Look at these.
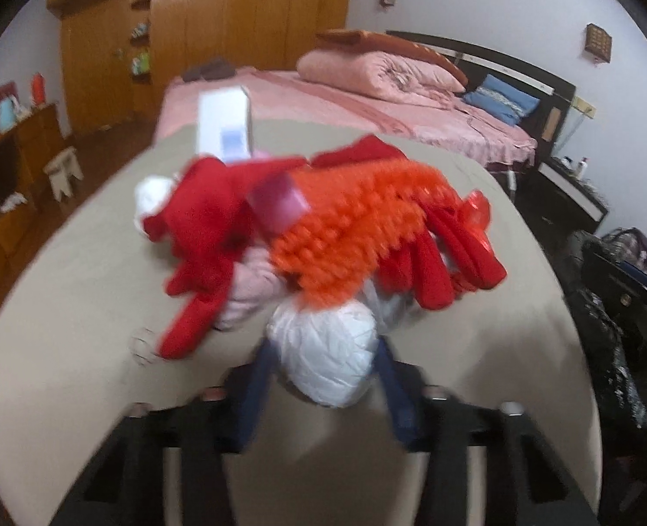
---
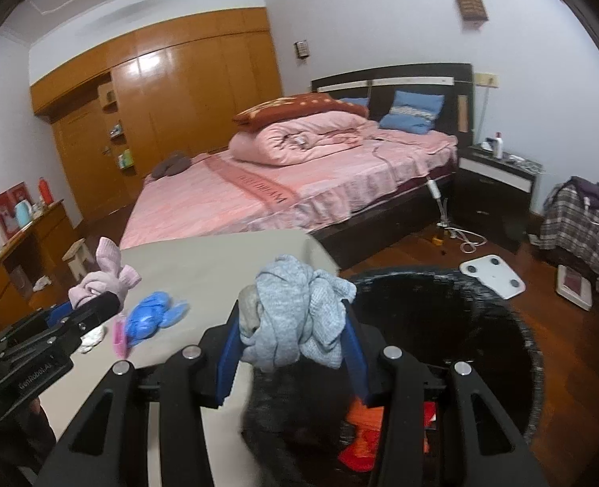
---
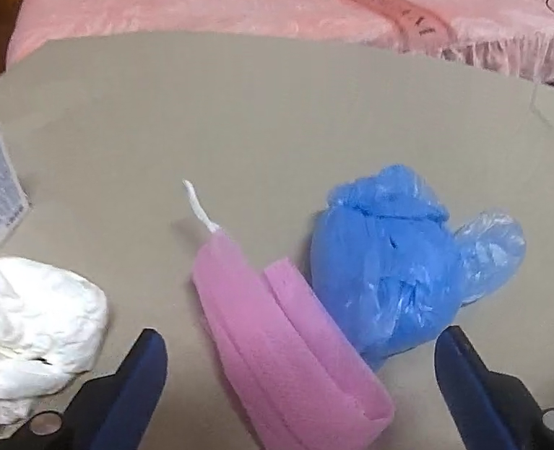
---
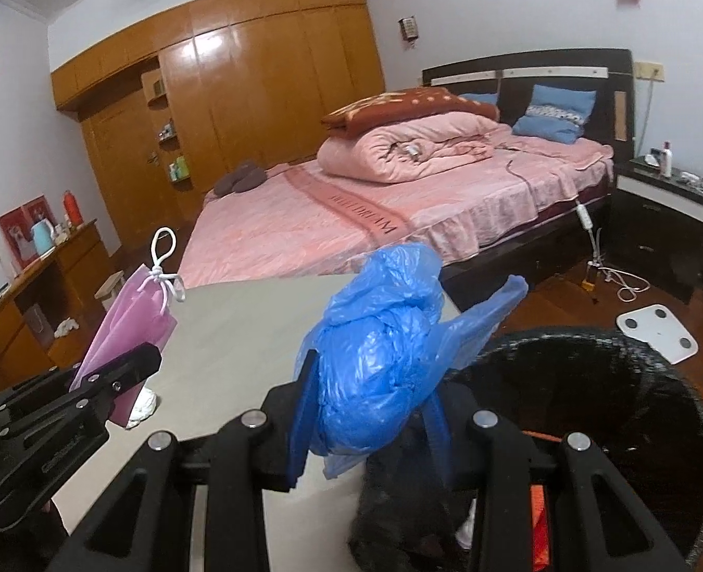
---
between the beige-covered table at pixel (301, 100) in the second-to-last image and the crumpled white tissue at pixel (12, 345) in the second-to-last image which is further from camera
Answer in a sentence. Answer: Of the beige-covered table at pixel (301, 100) in the second-to-last image and the crumpled white tissue at pixel (12, 345) in the second-to-last image, the more remote from the camera is the beige-covered table.
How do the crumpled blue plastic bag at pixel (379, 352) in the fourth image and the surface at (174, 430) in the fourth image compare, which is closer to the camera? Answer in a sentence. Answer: Looking at the crumpled blue plastic bag at pixel (379, 352) in the fourth image and the surface at (174, 430) in the fourth image, the camera sits closer to the crumpled blue plastic bag at pixel (379, 352) in the fourth image.
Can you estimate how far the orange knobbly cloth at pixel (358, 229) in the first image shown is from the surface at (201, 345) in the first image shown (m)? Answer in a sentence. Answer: The surface at (201, 345) in the first image shown and the orange knobbly cloth at pixel (358, 229) in the first image shown are 0.102 m apart.
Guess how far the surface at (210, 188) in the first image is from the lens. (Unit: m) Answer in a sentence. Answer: The surface at (210, 188) in the first image lies at roughly 0.091 m from the camera.
